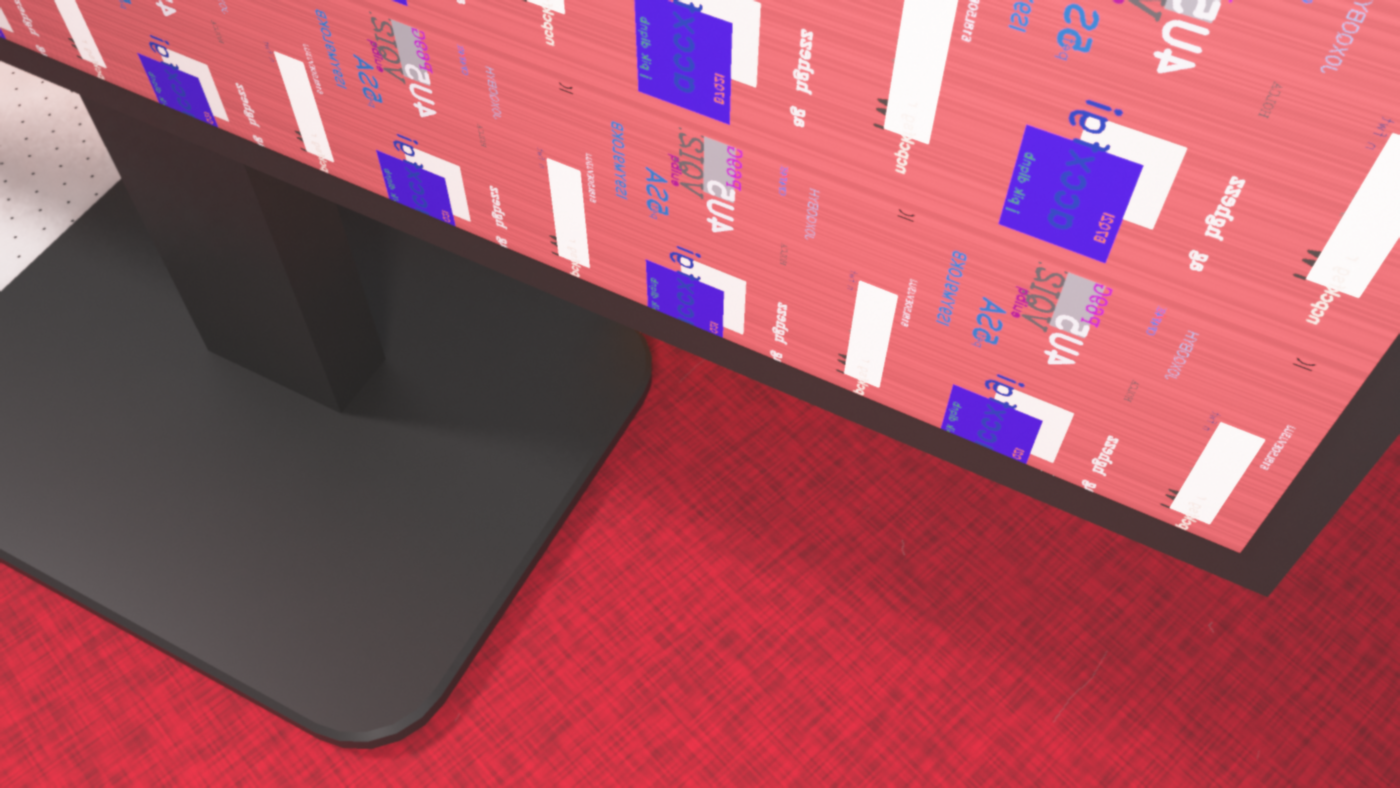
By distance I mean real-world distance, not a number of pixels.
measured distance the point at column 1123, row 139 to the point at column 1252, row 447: 66 millimeters
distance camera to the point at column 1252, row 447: 222 millimeters
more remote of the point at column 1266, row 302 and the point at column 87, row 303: the point at column 87, row 303
